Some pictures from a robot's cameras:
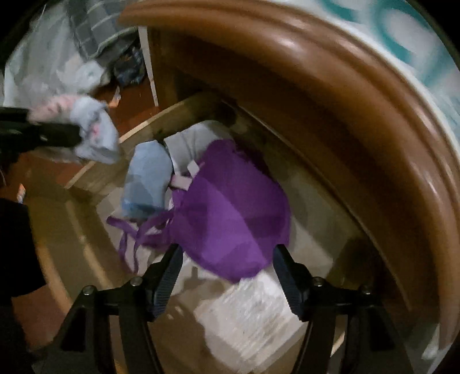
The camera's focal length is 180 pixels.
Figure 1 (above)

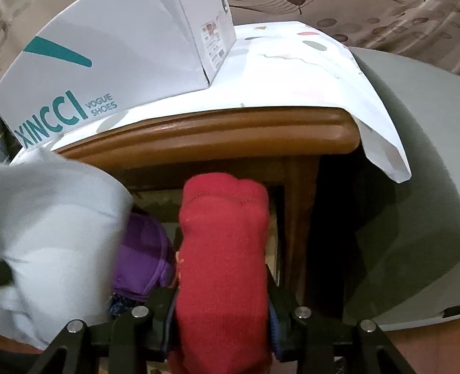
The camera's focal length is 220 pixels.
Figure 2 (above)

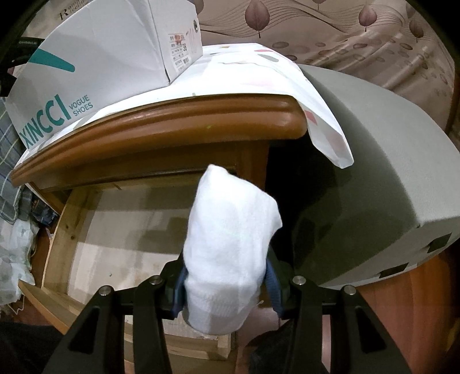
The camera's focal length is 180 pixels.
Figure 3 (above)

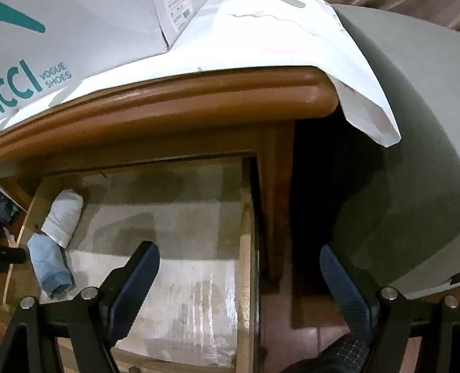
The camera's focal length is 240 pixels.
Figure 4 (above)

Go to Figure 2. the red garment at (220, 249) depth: 93mm
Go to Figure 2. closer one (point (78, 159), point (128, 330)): point (128, 330)
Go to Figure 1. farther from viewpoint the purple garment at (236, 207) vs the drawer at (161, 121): the drawer
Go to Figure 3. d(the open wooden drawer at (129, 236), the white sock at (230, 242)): 281mm
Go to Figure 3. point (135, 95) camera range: 118mm
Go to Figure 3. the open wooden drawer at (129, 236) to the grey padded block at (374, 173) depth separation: 179mm
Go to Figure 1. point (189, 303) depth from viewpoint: 192mm
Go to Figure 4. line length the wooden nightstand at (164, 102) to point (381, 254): 235mm
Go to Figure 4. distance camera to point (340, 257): 91mm
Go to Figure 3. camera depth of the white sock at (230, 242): 86mm
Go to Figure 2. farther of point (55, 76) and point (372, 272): point (372, 272)
